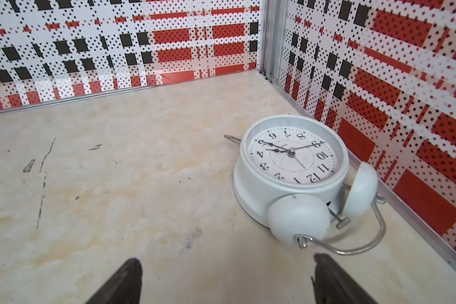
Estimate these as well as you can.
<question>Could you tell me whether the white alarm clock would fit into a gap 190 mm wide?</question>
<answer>yes</answer>
